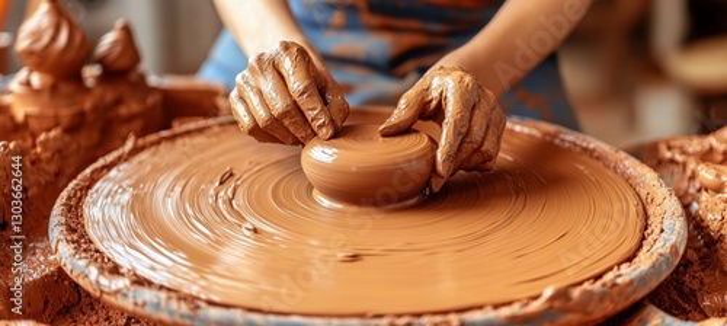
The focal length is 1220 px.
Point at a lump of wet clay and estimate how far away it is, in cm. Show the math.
Location: (370, 168)
Opposite edges: (303, 168), (434, 165)
Size in pixels = sqrt((434 - 303)^2 + (168 - 165)^2) = 131 px
Actual size ≈ 11.3 cm
Depth = focal length * actual size / size in pixels = 1220 * 11.3 / 131 = 105.2 cm
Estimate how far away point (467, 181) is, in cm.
112.7
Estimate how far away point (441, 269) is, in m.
0.971
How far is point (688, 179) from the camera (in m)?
1.188
